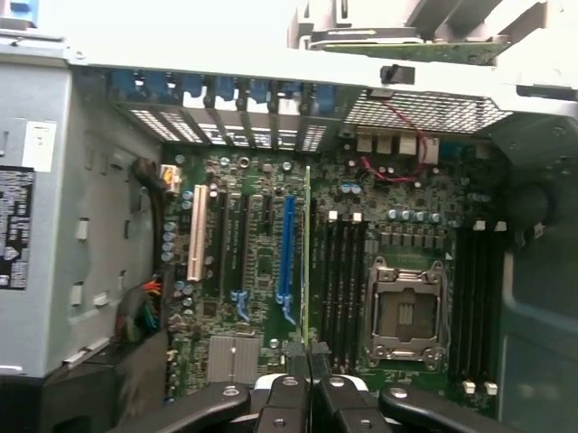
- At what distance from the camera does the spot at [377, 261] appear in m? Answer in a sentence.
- Along the camera's viewing axis, the spot at [377, 261] is 0.333m out.
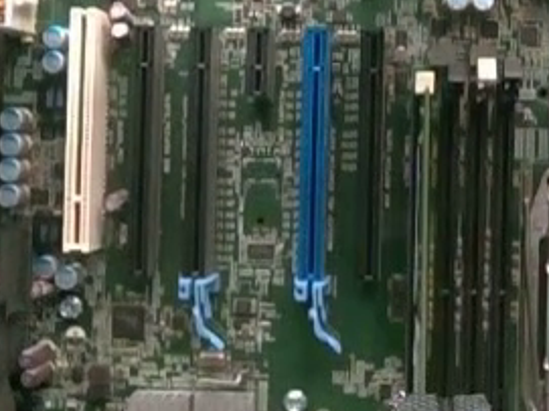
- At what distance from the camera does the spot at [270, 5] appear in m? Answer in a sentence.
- Along the camera's viewing axis, the spot at [270, 5] is 0.293m out.
